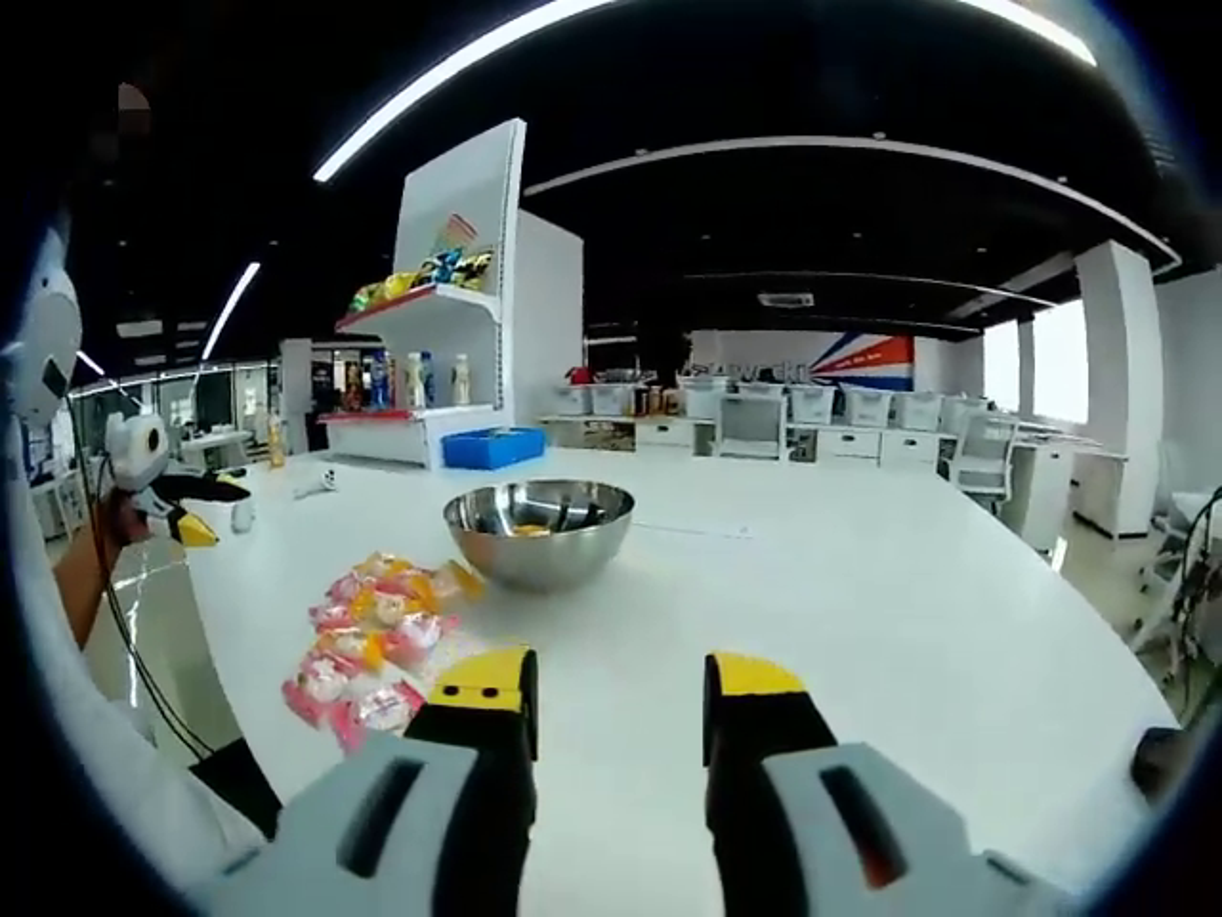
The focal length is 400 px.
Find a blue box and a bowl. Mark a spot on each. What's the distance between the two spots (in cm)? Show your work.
Blue box: at (499, 447), depth ≈ 105.6 cm
Bowl: at (527, 514), depth ≈ 48.0 cm
Offset across the image ≈ 25.1 cm
Depth offset = 105.6 - 48.0 = 57.6 cm
Straight-line distance = √(offset across the image² + depth offset²) = √(25.1² + 57.6²) = 62.8 cm
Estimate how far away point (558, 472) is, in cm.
99.3
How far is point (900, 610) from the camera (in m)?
0.315
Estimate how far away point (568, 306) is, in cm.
352.1
